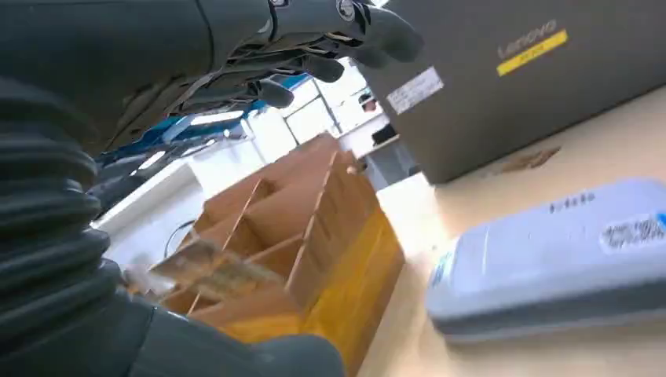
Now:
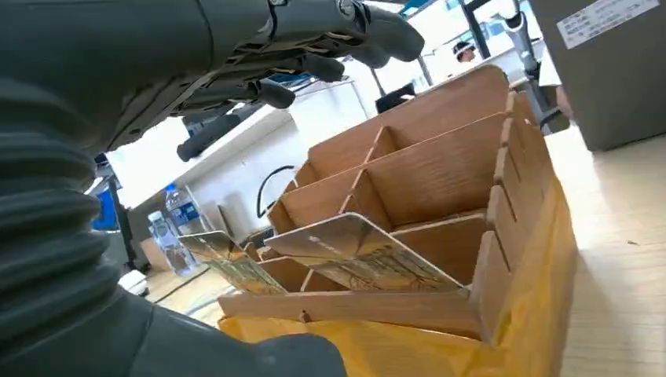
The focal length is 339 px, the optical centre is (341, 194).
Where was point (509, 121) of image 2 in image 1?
[329, 171]
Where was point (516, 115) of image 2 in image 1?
[336, 166]
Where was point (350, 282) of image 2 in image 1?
[219, 293]
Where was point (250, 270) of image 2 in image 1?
hidden
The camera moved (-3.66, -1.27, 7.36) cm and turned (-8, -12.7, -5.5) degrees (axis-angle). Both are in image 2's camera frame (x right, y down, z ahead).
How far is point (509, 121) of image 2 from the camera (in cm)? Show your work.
Same point in image 1: (329, 171)
Lens distortion: small
With the camera's turn undone = (329, 171) rotated by (8, 12.7, 5.5) degrees = (410, 124)
Disparity in x = 410 − 509 = -99 px
Pixels from centre = 410 − 341 = 69 px
Depth = (focal length × move right − pixels from centre × move ahead) ÷ disparity = (339 × (-3.66) − 69 × 7.36) ÷ (-99) = (-1240.74 − 507.84) ÷ (-99) = -1748.58 ÷ (-99) = 17.7 cm
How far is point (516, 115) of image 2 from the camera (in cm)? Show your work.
Same point in image 1: (336, 166)
Lens distortion: small
With the camera's turn undone = (336, 166) rotated by (8, 12.7, 5.5) degrees = (418, 119)
Disparity in x = 418 − 516 = -98 px
Pixels from centre = 418 − 341 = 77 px
Depth = (focal length × move right − pixels from centre × move ahead) ÷ disparity = (339 × (-3.66) − 77 × 7.36) ÷ (-98) = (-1240.74 − 566.72) ÷ (-98) = -1807.46 ÷ (-98) = 18.4 cm
